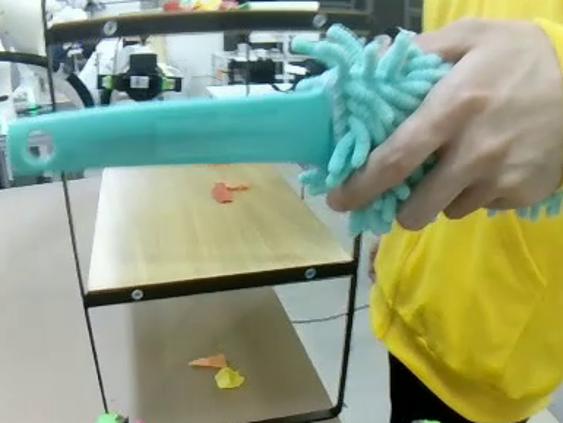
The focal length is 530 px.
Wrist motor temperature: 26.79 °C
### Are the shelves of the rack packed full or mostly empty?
mostly empty

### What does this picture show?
A person in a yellow top holds a teal duster by its fluffy end in front of a black-framed rack with scraps on its shelves.

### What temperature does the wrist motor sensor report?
The wrist motor temperature is 26.79 °C.

### Distance of the spot at (493, 60) from camera < 0.4 m?
yes

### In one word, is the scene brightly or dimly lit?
brightly

### how far away is the spot at (269, 360) from the camera in this shot
Answer in m.
0.516 m

